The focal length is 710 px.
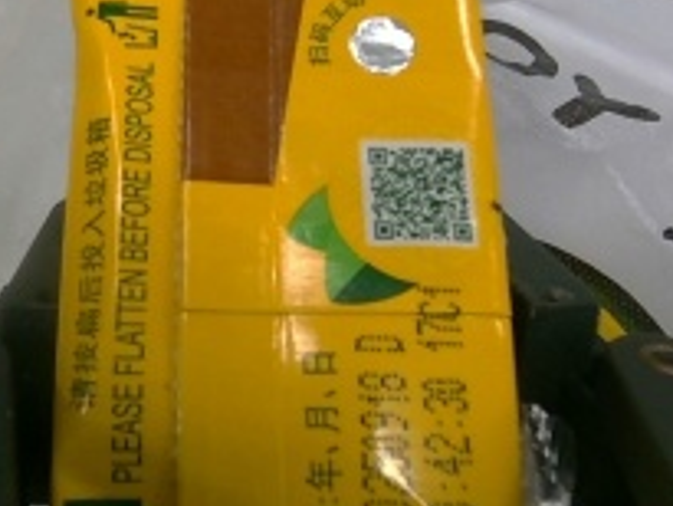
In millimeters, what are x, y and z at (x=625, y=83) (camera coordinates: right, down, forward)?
(69, -41, 183)

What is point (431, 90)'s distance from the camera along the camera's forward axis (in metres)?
0.062

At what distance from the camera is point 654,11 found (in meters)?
0.184

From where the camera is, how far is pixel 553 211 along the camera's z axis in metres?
0.171

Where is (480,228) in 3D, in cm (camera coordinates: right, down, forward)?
(1.1, -0.2, 5.9)

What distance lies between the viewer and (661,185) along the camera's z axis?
16.7 centimetres

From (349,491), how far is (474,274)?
0.76 inches

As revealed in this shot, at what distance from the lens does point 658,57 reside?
188mm

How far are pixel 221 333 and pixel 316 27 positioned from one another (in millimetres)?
28

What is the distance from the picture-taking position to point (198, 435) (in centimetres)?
5.3

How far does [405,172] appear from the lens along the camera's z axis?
0.059 metres

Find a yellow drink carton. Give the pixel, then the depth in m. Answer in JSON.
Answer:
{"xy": [290, 271], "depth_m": 0.056}

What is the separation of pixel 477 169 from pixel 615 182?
0.377 feet

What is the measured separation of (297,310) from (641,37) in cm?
16.4

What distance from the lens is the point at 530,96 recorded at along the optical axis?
16.9cm
